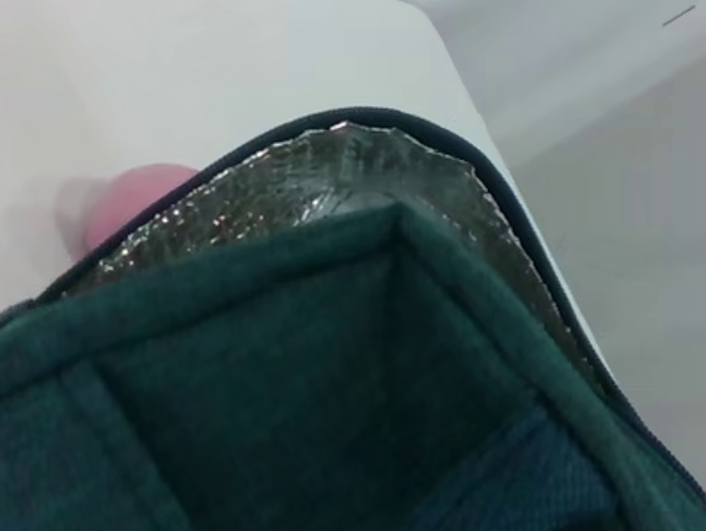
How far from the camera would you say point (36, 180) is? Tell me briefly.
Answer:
From the viewpoint of this photo, point (36, 180) is 406 millimetres away.
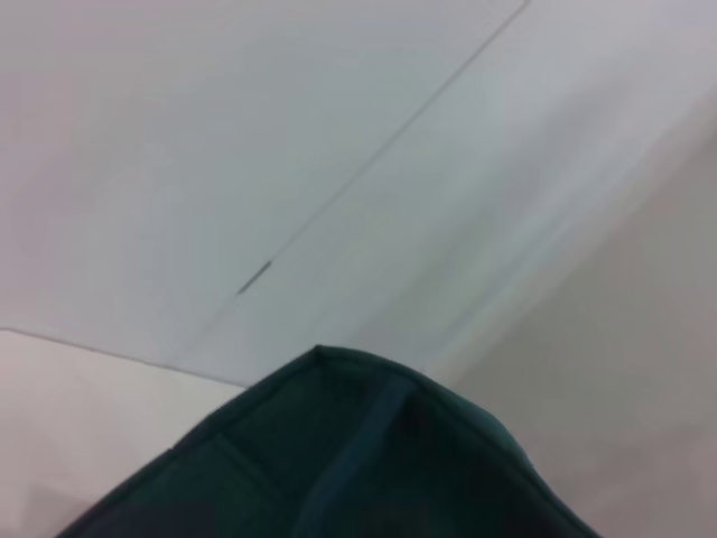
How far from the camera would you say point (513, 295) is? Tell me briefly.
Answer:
From the viewpoint of this photo, point (513, 295) is 1364 millimetres away.
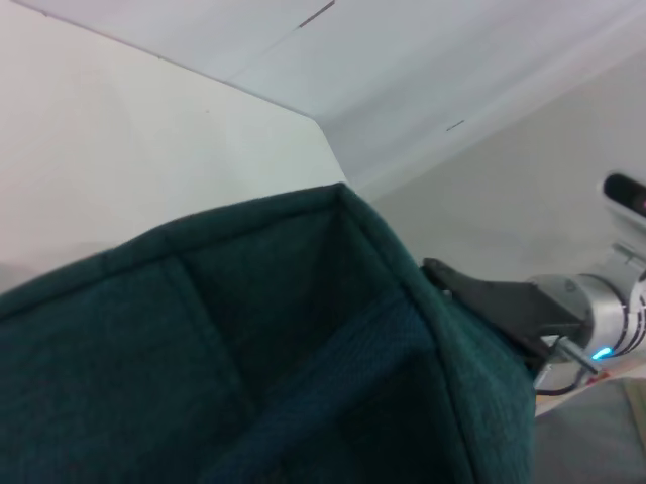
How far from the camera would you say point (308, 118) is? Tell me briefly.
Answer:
From the viewpoint of this photo, point (308, 118) is 863 millimetres away.
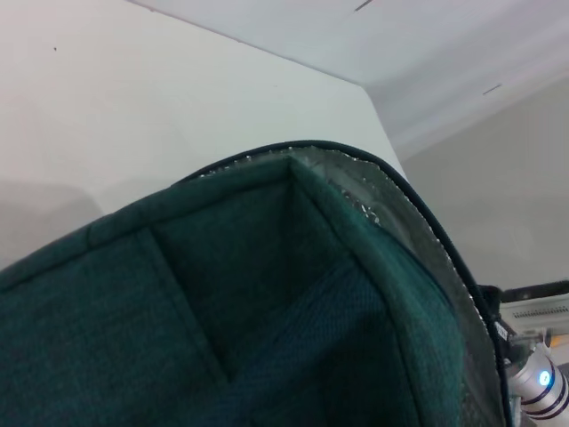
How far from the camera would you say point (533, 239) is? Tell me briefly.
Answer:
From the viewpoint of this photo, point (533, 239) is 1563 millimetres away.
